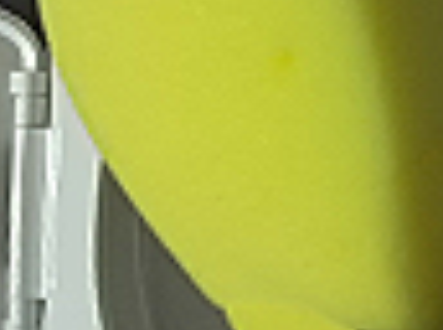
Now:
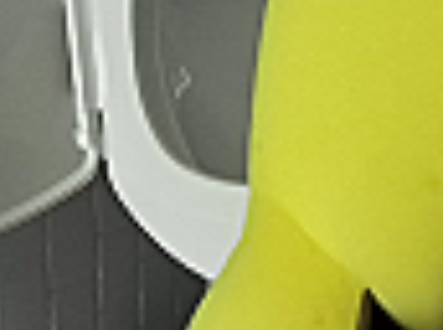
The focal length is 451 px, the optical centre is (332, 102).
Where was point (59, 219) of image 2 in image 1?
out of view
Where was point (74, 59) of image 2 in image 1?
[16, 222]
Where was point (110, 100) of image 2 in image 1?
[56, 285]
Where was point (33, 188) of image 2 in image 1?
out of view
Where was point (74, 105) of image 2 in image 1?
[7, 288]
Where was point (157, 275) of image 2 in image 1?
out of view
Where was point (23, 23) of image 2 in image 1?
out of view
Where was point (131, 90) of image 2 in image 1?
[87, 283]
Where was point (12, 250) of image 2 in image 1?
out of view
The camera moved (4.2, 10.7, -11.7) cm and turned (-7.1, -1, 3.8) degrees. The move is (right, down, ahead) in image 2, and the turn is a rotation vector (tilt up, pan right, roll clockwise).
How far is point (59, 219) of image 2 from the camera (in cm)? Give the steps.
Match in image 1: out of view, so can't triangulate
Depth by eye ≈ 73.9 cm
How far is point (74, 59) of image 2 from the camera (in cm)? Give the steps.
Match in image 1: (16, 222)
Lens distortion: small
Corrected for the turn = (16, 222) rotated by (7.1, 1, -3.8) degrees = (42, 182)
Shift in y = 182 − 59 = 123 px
Pixels from centre = 182 − 102 = 80 px
Depth = (focal length × move down − pixels from centre × move ahead) ÷ shift = (451 × 10.7 − 80 × (-11.7)) ÷ 123 = (4825.7 − (-936)) ÷ 123 = 5761.7 ÷ 123 = 46.8 cm
